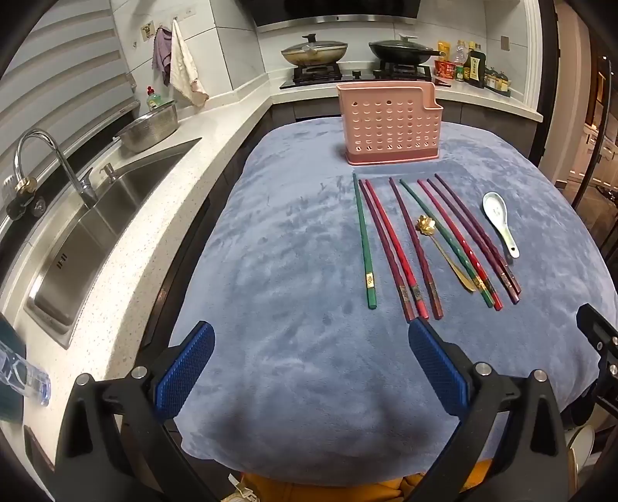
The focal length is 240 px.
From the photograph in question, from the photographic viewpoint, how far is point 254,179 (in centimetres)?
42.9

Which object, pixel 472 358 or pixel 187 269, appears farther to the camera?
pixel 187 269

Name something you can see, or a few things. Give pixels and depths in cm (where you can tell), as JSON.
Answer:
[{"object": "gold flower-shaped spoon", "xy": [443, 251], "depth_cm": 25.2}, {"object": "pink perforated utensil holder", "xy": [389, 122], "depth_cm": 34.1}, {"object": "steel sink", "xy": [96, 235]}, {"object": "blue cloth-covered table", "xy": [293, 239], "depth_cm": 29.5}, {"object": "white ceramic spoon", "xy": [499, 222], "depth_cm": 25.6}]

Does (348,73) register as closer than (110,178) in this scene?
No

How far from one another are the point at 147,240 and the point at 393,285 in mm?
324

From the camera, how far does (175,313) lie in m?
0.281

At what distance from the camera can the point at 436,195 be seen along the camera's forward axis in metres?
0.318

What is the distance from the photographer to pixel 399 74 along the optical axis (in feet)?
2.726

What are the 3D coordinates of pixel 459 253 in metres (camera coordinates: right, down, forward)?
(0.178, 0.003, 0.241)

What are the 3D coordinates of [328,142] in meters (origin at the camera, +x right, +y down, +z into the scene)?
(0.042, -0.240, 0.490)

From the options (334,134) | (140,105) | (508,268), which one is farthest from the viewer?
(140,105)

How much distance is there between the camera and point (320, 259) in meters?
0.270

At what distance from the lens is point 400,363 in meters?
0.182

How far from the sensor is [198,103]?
76.0 centimetres

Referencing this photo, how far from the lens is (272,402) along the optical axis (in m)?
0.174

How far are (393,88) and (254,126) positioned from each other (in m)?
0.456

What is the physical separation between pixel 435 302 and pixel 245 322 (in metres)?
0.194

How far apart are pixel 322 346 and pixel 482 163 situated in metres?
0.447
